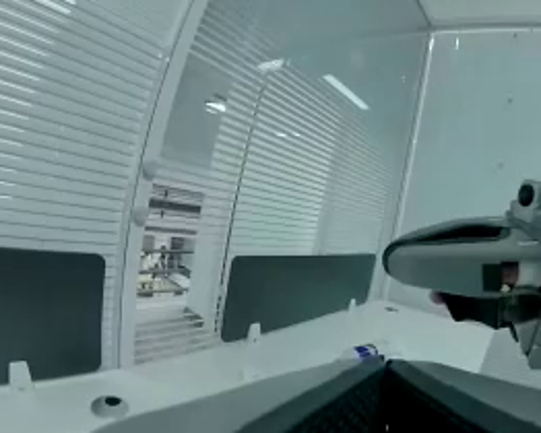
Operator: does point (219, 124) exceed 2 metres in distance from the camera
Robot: no
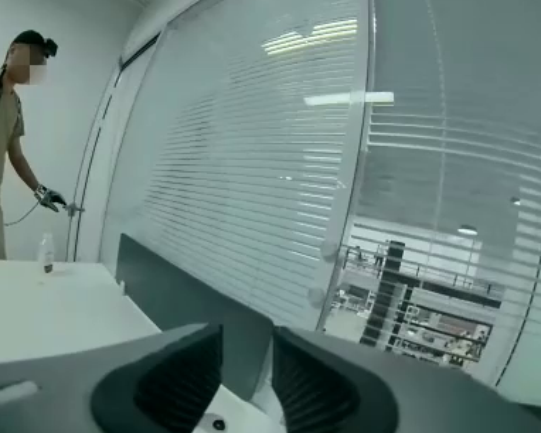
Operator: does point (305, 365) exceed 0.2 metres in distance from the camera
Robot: no
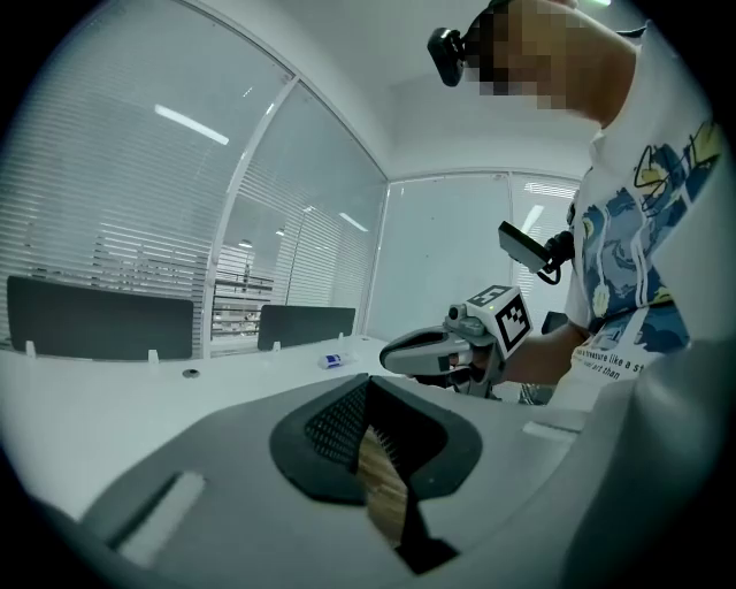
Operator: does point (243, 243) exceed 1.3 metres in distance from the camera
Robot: no
